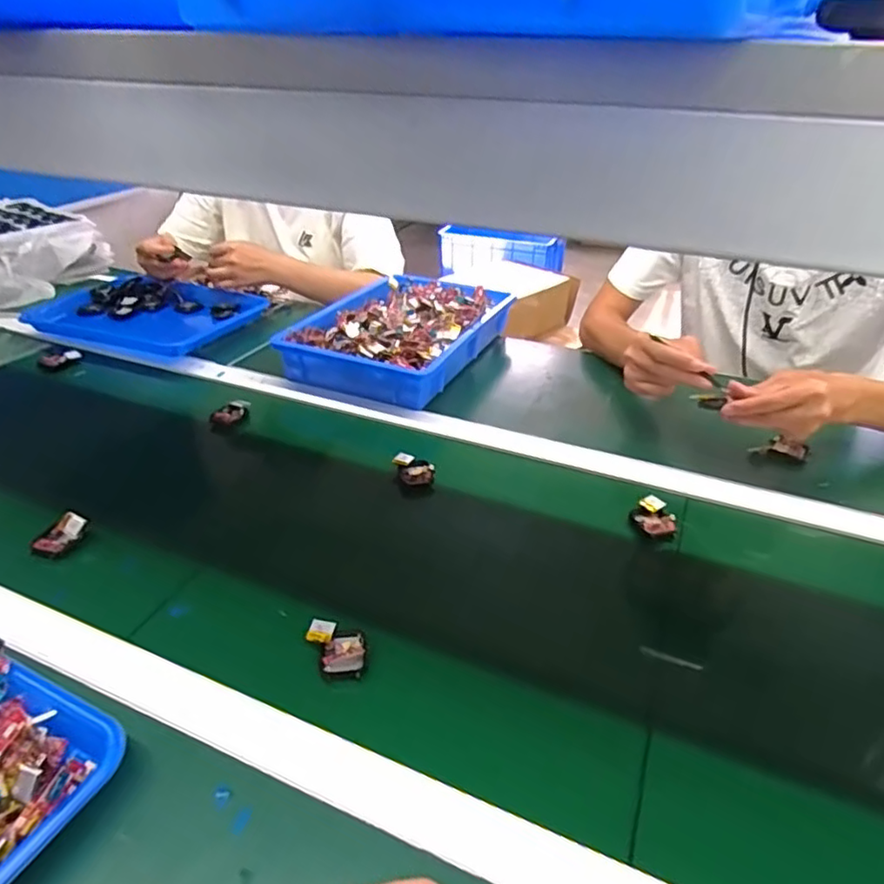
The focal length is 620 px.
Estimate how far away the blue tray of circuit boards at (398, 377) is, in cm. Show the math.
Opposite edges: (271, 342), (512, 298)
Physical span: about 38.3 cm
Span in pixels = sqrt((512 - 271)^2 + (342 - 298)^2) = 245 px
Distance from the camera = focal length * physical span / span in pixels = 620 * 38.3 / 245 = 96.9 cm
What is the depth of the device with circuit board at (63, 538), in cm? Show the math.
Opposite edges: (40, 556), (84, 517)
Physical span: about 5.8 cm
Span in pixels = sqrt((84 - 40)^2 + (556 - 517)^2) = 59 px
Distance from the camera = focal length * physical span / span in pixels = 620 * 5.8 / 59 = 60.9 cm
